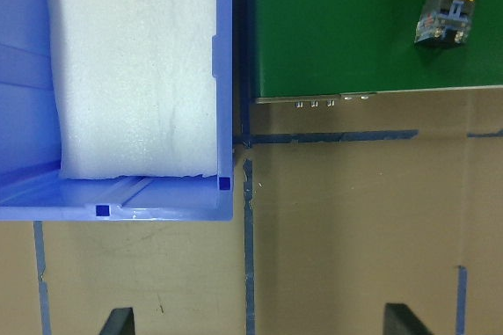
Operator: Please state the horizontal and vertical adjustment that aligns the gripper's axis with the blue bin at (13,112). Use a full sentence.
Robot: Lining the jaws up with the blue bin at (13,112) requires a translation of 196 mm to the left and 84 mm up.
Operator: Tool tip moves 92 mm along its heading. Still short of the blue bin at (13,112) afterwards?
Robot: yes
